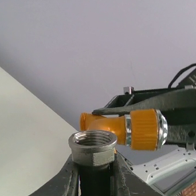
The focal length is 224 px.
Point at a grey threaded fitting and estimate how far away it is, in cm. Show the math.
Position in the image: (92, 147)
Edges: (70, 148), (114, 148)
Size in pixels = 114 - 70 = 44 px
Actual size: about 2.3 cm
Distance from the camera = focal length * actual size / size in pixels = 224 * 2.3 / 44 = 11.7 cm
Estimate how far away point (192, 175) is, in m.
0.84
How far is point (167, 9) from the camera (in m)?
0.66
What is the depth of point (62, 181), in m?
0.10
